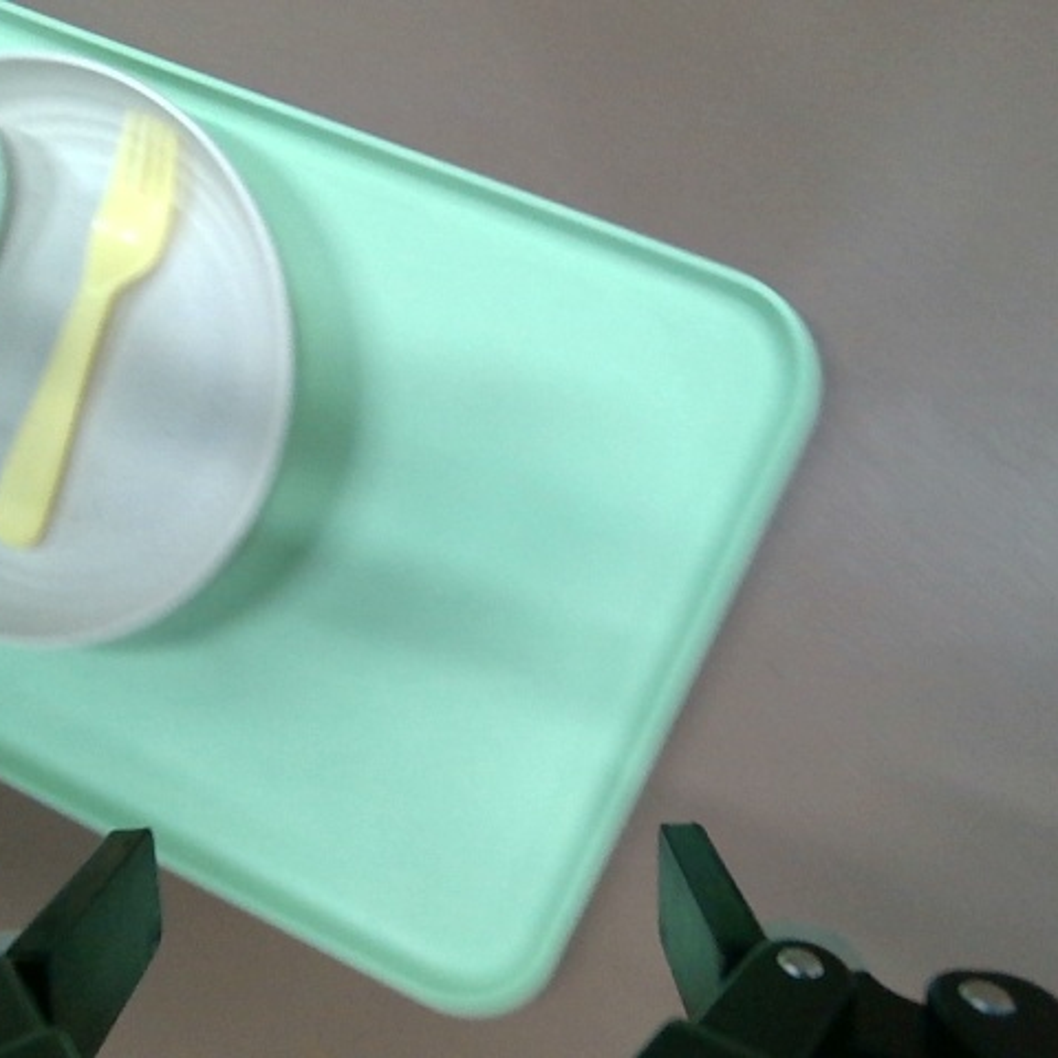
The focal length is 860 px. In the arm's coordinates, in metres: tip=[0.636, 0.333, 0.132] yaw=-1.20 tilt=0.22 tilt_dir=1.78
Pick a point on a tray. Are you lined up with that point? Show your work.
Tray: at (527, 640)
Where the gripper would land: (512, 678)
Offset right in the image: about 0.006 m
Offset up in the image: about 0.013 m
Image right, in the arm's axes = (cos(yaw), sin(yaw)) = (cos(-1.20), sin(-1.20)) = (0.362, -0.932)
Image up, in the arm's axes = (-sin(yaw), cos(yaw)) = (0.932, 0.362)
Move = offset right * image right + offset up * image up = 0.006 * (0.362, -0.932) + 0.013 * (0.932, 0.362) = (0.014, -0.001) m
New position = tip + move = (0.636, 0.333) + (0.014, -0.001) = (0.650, 0.332) m
Distance to move = sqrt(0.014^2 + (-0.001)^2) = 0.014 m
Lined up (within 0.02 m)? 0.014 < 0.02, so yes
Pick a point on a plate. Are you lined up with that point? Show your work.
Plate: at (175, 441)
Where the gripper would land: (512, 678)
Offset right in the image: about -0.115 m
Offset up in the image: about 0.081 m
Image right, in the arm's axes = (cos(yaw), sin(yaw)) = (cos(-1.20), sin(-1.20)) = (0.362, -0.932)
Image up, in the arm's axes = (-sin(yaw), cos(yaw)) = (0.932, 0.362)
Move = offset right * image right + offset up * image up = -0.115 * (0.362, -0.932) + 0.081 * (0.932, 0.362) = (0.034, 0.137) m
New position = tip + move = (0.636, 0.333) + (0.034, 0.137) = (0.670, 0.470) m
Distance to move = sqrt(0.034^2 + 0.137^2) = 0.141 m
Lined up (within 0.02 m)? 0.141 >= 0.02, so no
